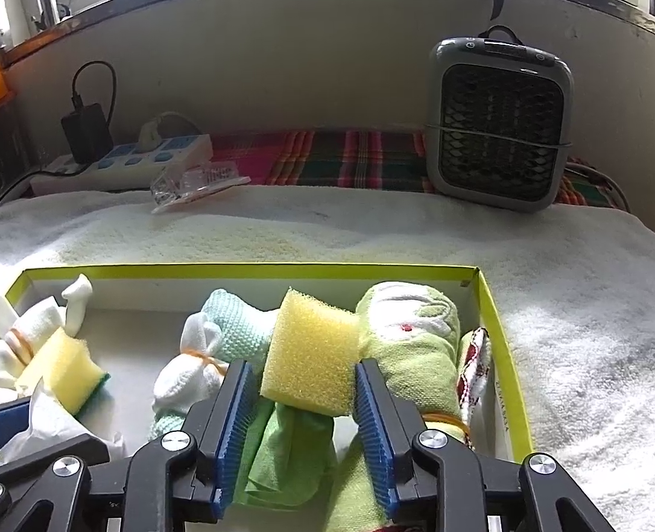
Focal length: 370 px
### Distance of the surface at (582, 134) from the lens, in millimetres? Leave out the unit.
358

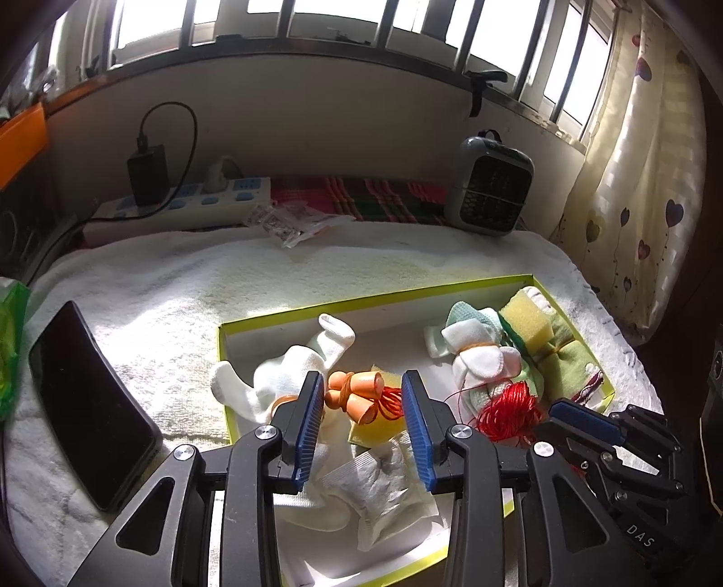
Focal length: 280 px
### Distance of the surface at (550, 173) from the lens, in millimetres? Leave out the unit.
483

